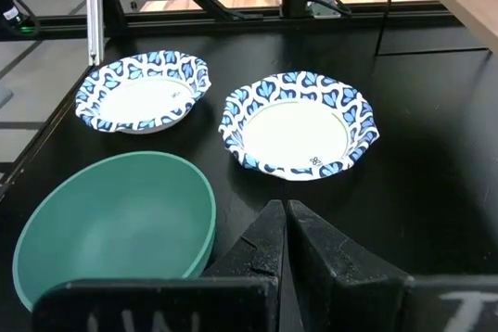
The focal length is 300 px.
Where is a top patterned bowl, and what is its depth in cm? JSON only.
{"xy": [138, 94], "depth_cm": 45.8}
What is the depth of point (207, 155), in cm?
37.4
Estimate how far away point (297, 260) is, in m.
0.086
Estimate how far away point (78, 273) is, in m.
0.257
